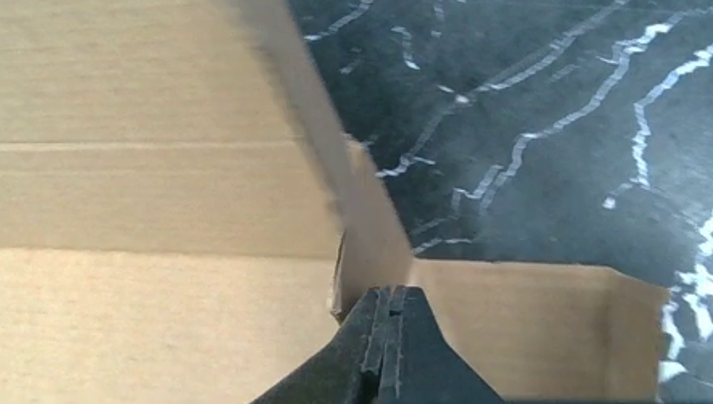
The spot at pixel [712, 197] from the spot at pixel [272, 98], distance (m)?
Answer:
0.106m
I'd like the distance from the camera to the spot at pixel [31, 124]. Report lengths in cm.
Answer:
Maybe 16.8cm.
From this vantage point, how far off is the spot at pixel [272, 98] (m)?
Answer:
0.142m, roughly.
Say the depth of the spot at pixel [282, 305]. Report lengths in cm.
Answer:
19.1cm.
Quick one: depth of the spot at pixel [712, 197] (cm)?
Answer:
16.1cm or so.
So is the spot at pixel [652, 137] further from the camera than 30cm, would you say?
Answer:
nope
